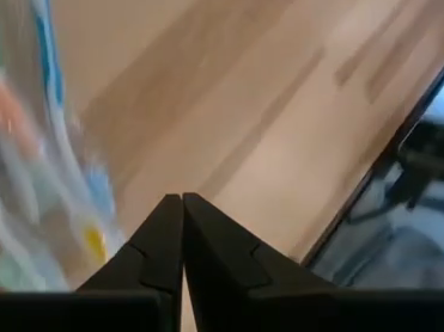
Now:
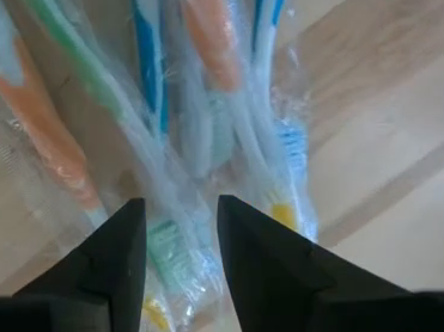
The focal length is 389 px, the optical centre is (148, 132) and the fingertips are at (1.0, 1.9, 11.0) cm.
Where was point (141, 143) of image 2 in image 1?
out of view
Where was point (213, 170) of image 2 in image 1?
[41, 215]
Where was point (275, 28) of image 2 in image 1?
[62, 107]
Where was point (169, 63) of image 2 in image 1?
out of view
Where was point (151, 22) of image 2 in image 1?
out of view
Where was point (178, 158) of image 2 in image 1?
[13, 213]
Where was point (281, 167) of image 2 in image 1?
[90, 206]
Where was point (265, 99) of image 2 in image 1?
[69, 159]
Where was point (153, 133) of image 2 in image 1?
out of view
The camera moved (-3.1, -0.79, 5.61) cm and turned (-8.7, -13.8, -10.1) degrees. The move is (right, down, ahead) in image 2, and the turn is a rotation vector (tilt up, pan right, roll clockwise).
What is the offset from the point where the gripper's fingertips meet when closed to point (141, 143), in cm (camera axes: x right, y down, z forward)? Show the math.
Same point in image 1: out of view, so can't triangulate
Depth by eye ≈ 12.3 cm
Right of the camera = (x - centre x) × depth / focal length = (141 - 148) × 12.3 / 389 = -0.2 cm
Down from the camera = (y - centre y) × depth / focal length = (143 - 132) × 12.3 / 389 = 0.3 cm
From the fingertips = (right, down, depth) - fingertips = (-0.2, 0.3, 12.3) - (1.0, 1.9, 11.0) = (-1.2, -1.6, 1.3) cm
Between the fingers? no
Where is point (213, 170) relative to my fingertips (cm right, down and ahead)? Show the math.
Same point in image 1: (41, 215)
Lens distortion: small
Corrected for the turn = (41, 215) rotated by (8.7, 13.8, 10.1) degrees = (131, 142)
Disparity in x = 131 - 213 = -82 px
Pixels from centre = 131 - 148 = -17 px
Depth = (focal length × move right - pixels from centre × move ahead) / disparity = (389 × (-3.1) - (-17) × 5.61) / (-82) = (-1205.9 - (-95.37)) / (-82) = -1110.53 / (-82) = 13.5 cm
Right of the camera = (x - centre x) × depth / focal length = (213 - 148) × 13.5 / 389 = 2.3 cm
Down from the camera = (y - centre y) × depth / focal length = (170 - 132) × 13.5 / 389 = 1.3 cm
From the fingertips = (right, down, depth) - fingertips = (2.3, 1.3, 13.5) - (1.0, 1.9, 11.0) = (1.3, -0.6, 2.5) cm
Between the fingers? no
